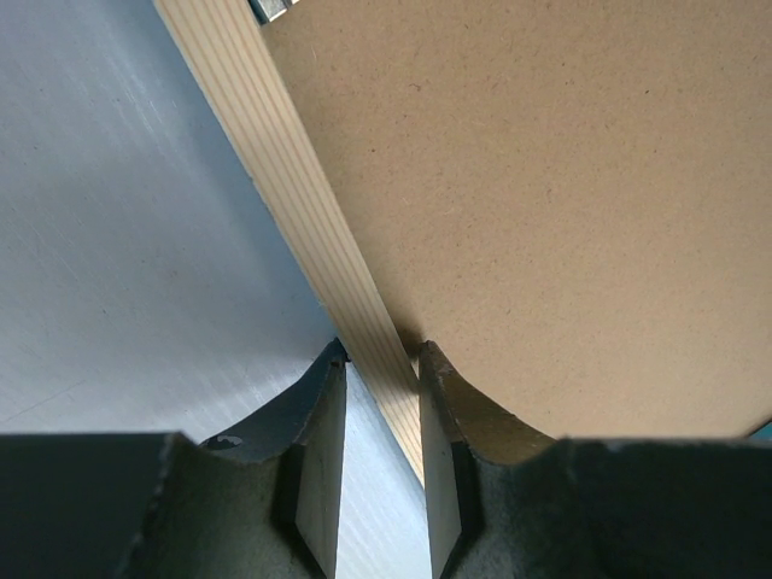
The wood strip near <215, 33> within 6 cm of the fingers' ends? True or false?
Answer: False
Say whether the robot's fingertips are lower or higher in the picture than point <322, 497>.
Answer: Higher
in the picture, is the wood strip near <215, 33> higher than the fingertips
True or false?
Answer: True
